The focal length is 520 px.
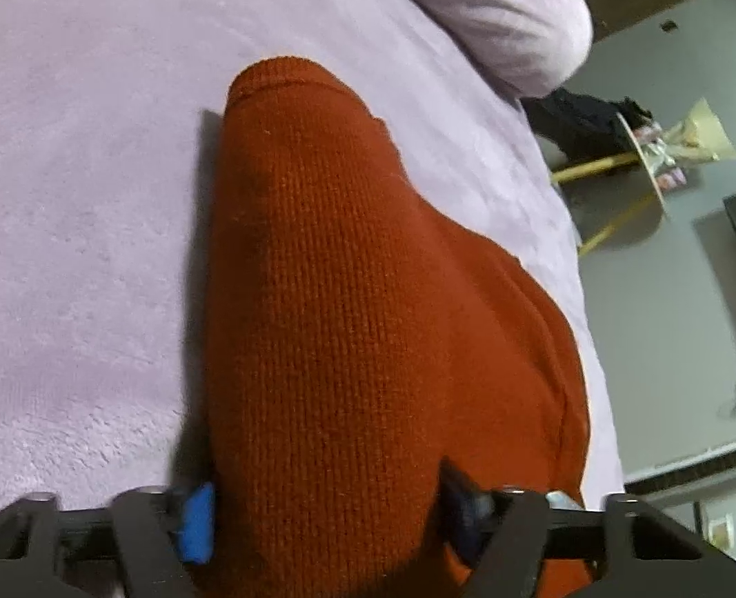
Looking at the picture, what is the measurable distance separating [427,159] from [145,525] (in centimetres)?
31.2

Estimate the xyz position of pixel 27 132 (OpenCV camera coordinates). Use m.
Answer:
(-0.096, -0.051, 0.120)

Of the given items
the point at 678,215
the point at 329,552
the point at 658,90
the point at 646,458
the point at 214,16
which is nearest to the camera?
the point at 329,552

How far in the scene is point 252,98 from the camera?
6.12 inches

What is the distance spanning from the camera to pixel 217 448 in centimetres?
11.8

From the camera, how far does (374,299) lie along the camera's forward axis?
0.127 meters

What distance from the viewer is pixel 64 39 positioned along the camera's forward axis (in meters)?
0.141

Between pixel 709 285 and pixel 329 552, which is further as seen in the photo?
pixel 709 285

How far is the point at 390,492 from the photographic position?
0.108m

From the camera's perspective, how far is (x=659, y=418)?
1.595 metres

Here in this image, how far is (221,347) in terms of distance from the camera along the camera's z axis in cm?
12.7

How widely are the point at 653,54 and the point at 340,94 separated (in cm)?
290.4

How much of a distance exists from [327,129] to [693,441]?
1.837 metres

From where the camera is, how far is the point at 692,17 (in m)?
2.148

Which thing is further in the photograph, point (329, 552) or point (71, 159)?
point (71, 159)

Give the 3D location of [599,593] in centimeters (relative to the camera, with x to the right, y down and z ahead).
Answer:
(3.5, 4.1, 6.0)

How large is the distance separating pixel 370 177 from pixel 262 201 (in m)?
0.032

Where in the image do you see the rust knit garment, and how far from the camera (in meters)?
[361,299], 0.126 meters
